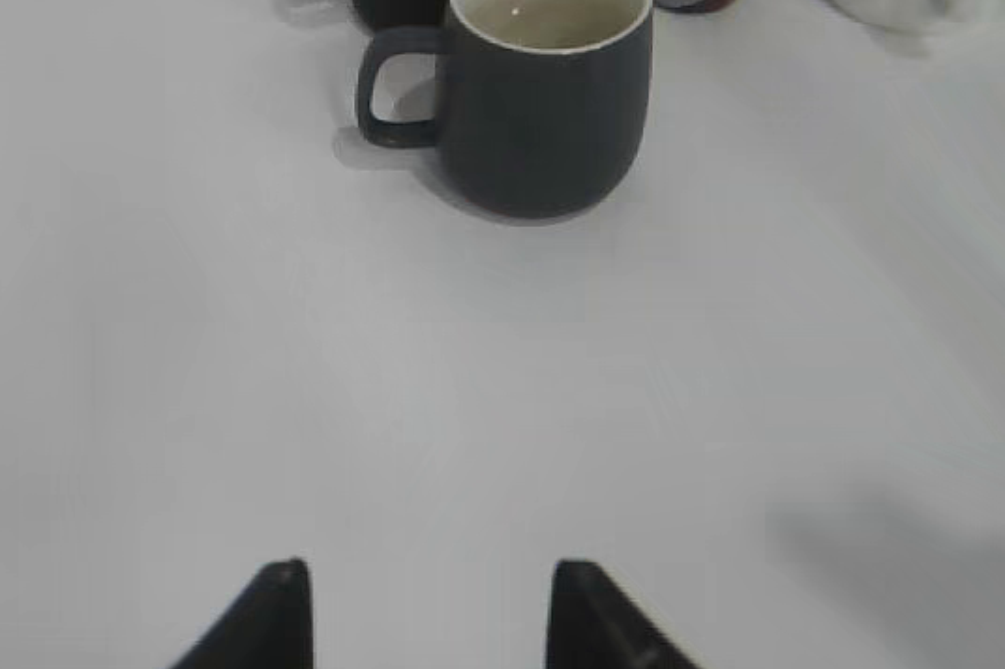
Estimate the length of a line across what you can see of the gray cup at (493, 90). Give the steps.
True span ≈ 11.8 cm
Endpoints: (357, 90), (647, 90)
Span in pixels = 647 − 357 = 290 px
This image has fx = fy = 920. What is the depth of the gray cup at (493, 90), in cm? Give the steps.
Depth = focal length × true span / span in pixels = 920 × 11.8 / 290 = 37.4 cm
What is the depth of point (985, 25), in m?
0.47
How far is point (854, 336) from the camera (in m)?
0.35
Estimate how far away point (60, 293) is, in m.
0.38
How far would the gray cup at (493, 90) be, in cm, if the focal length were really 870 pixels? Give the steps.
Depth = focal length × true span / span in pixels = 870 × 11.8 / 290 = 35.4 cm
